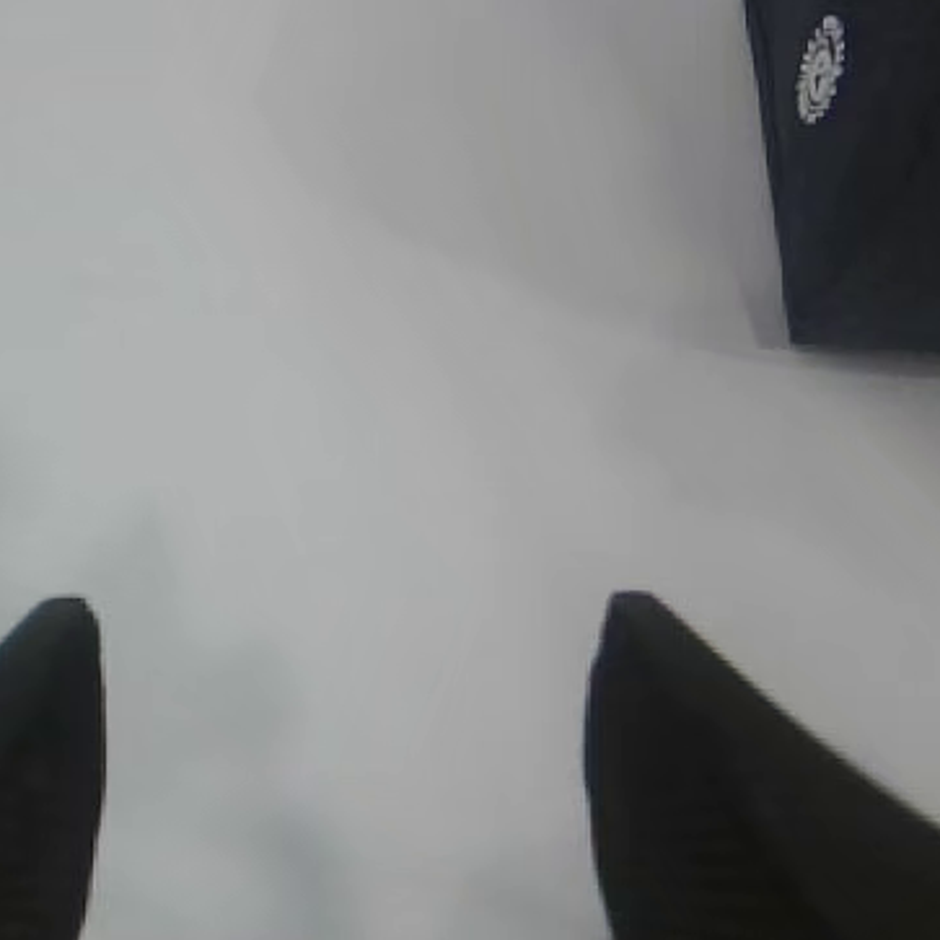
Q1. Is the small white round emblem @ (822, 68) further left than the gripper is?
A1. no

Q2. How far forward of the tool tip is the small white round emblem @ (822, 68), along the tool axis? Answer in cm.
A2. ~33.7 cm

